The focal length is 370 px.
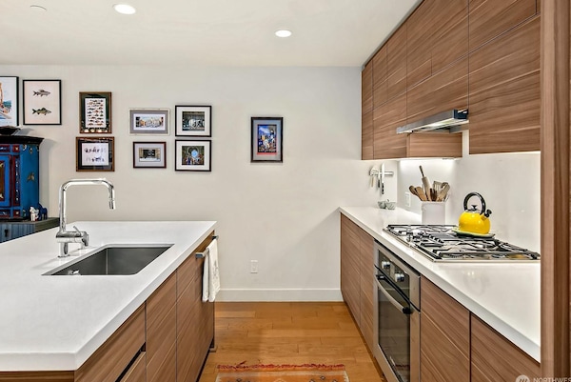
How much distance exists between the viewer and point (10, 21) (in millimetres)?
2779

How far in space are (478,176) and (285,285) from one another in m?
2.39

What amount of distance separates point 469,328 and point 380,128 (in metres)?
2.34

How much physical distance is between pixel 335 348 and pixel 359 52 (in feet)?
8.66

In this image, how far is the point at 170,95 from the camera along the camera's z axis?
13.0ft

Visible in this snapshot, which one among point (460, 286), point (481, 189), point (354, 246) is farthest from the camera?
point (354, 246)

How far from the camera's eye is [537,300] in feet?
3.76

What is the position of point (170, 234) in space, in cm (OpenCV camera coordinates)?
(-73, 28, 232)

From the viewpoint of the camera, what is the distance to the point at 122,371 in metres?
1.10

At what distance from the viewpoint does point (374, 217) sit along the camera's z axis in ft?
10.2

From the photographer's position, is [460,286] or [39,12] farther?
[39,12]

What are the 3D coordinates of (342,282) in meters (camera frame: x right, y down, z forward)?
(0.60, 0.98, 3.92)

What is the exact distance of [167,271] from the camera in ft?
5.04

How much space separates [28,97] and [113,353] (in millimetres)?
3965

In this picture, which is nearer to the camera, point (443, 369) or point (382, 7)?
point (443, 369)

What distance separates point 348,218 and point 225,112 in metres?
1.73

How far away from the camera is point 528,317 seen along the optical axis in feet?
3.33

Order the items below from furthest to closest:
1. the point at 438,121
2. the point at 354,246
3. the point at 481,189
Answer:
the point at 354,246 → the point at 481,189 → the point at 438,121

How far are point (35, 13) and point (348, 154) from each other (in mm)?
2965

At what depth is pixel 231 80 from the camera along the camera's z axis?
13.0 ft

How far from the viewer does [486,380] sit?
3.63 ft

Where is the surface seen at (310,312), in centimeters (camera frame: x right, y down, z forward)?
(25, 122, 366)

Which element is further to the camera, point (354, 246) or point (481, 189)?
point (354, 246)
